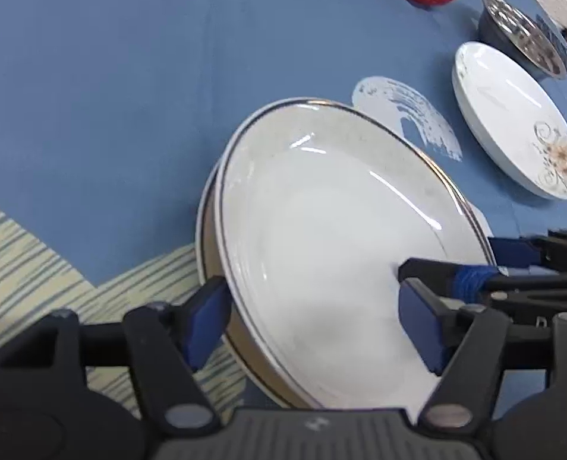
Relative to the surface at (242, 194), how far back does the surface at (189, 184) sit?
4.2 centimeters
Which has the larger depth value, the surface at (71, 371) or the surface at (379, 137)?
the surface at (379, 137)
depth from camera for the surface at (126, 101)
22.7 centimeters
